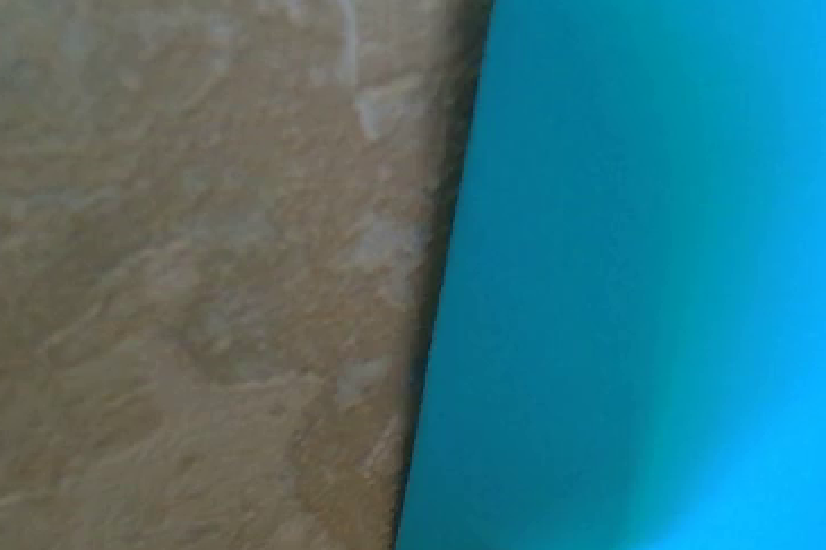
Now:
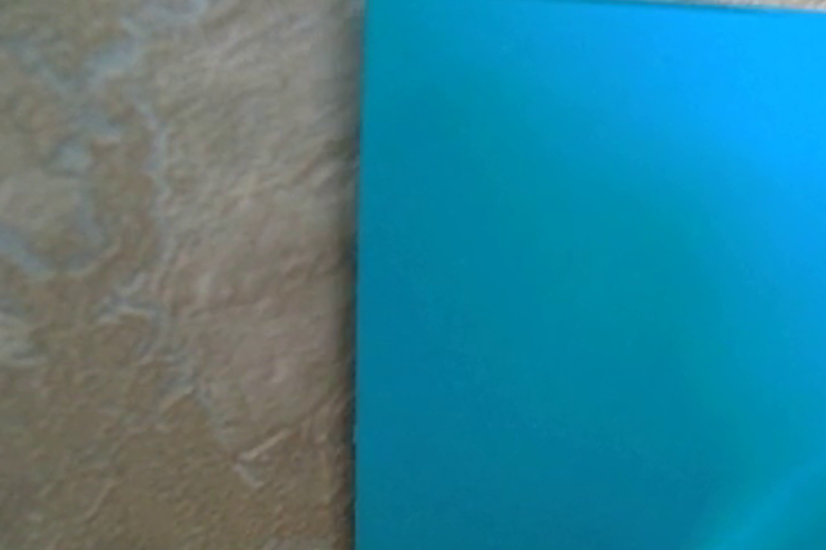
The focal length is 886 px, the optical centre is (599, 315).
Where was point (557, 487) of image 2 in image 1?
[643, 256]
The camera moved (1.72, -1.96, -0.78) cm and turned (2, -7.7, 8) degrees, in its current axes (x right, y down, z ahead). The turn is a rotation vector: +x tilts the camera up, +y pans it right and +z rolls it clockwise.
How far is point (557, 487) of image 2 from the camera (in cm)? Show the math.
Same point in image 1: (643, 256)
Lens distortion: small
Without the rotation = (643, 256) rotated by (-2, 7.7, -8) degrees = (757, 272)
Disparity in y = 272 - 487 = -215 px
Pixels from centre = 272 - 315 = -43 px
Depth = (focal length * move down - pixels from centre * move ahead) / disparity = (886 * (-1.96) - (-43) * (-0.78)) / (-215) = (-1736.56 - 33.54) / (-215) = -1770.1 / (-215) = 8.2 cm
